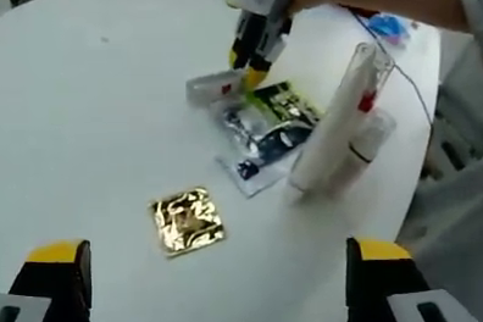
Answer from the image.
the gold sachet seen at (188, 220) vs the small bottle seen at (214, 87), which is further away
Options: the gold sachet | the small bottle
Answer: the small bottle
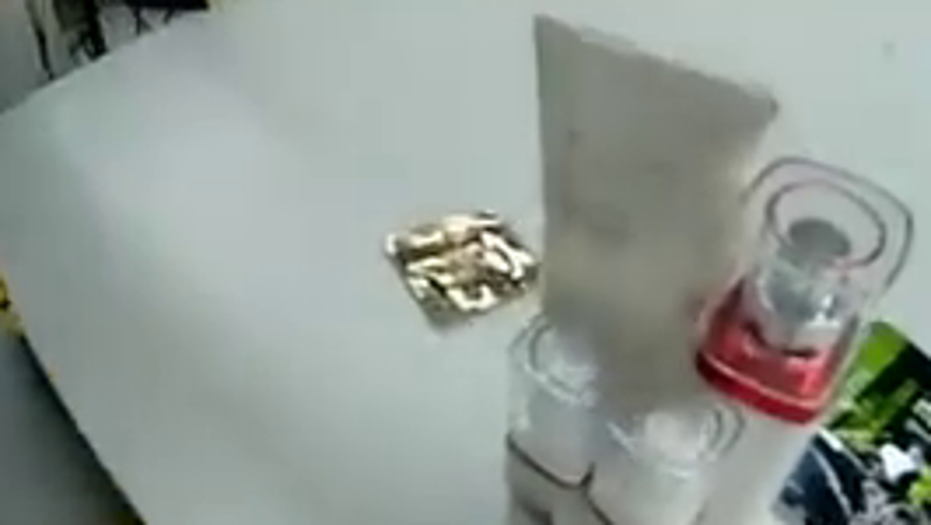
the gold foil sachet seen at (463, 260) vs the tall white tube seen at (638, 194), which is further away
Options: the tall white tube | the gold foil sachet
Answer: the gold foil sachet
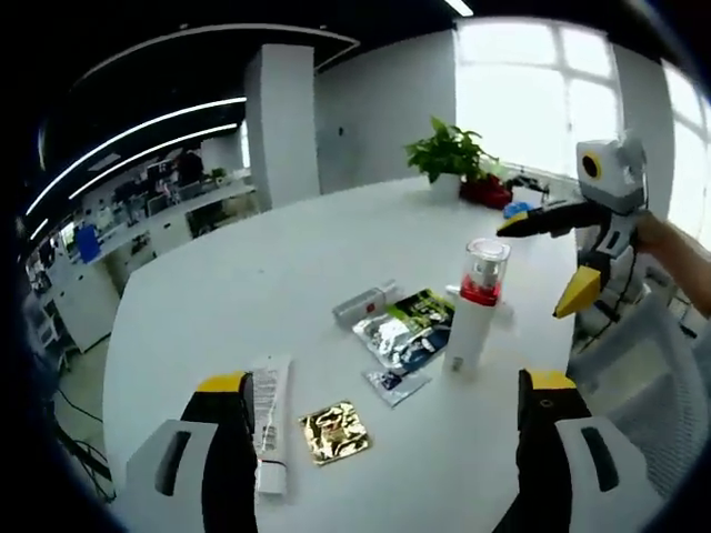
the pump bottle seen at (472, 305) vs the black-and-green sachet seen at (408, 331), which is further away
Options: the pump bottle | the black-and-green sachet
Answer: the black-and-green sachet
